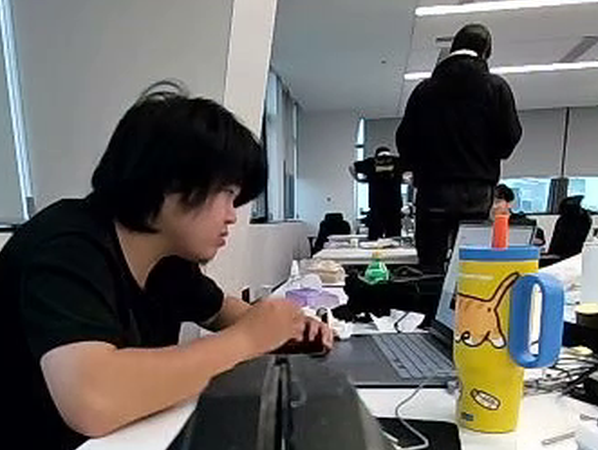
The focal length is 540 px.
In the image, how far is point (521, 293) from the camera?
569mm

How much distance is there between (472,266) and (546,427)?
207 millimetres

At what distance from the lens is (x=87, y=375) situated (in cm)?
58.7

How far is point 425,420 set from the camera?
62.3 cm

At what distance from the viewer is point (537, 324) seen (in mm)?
563

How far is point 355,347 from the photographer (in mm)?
966

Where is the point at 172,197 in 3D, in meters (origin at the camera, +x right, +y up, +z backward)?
(-0.187, 0.038, -0.821)

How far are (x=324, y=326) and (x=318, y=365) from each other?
900 mm

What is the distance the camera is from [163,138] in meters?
0.815

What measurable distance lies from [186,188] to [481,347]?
469 millimetres

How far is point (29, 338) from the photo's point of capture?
0.656m

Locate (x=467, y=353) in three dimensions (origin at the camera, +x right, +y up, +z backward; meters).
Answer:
(0.189, -0.144, -0.606)

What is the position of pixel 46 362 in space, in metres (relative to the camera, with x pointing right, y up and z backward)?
(-0.302, -0.162, -0.622)

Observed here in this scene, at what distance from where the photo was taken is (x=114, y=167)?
83.1cm

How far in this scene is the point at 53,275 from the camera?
27.57 inches
